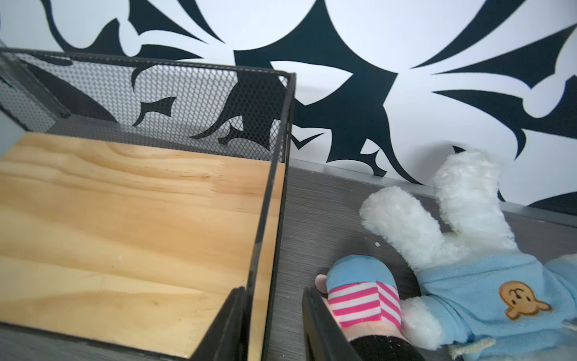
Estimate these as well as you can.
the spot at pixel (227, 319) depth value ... 7.2 cm
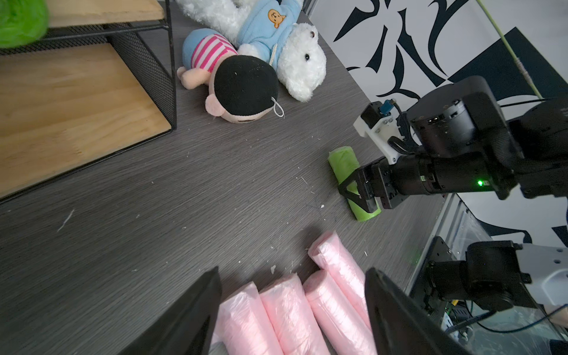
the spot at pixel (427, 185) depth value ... 25.5 cm
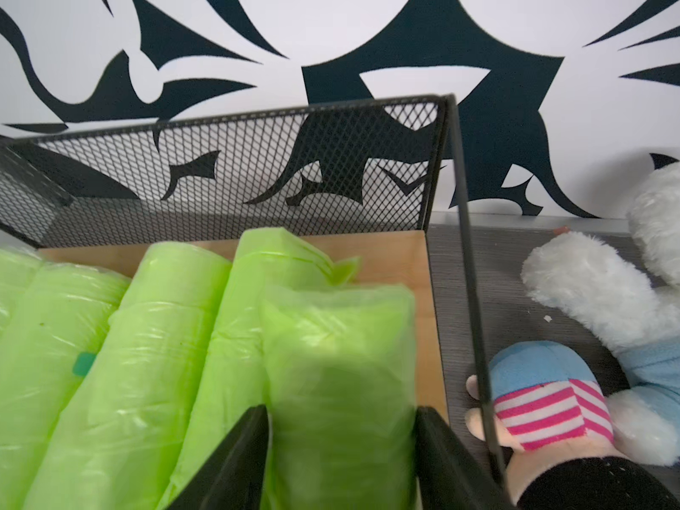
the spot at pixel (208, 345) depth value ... 12.5 cm
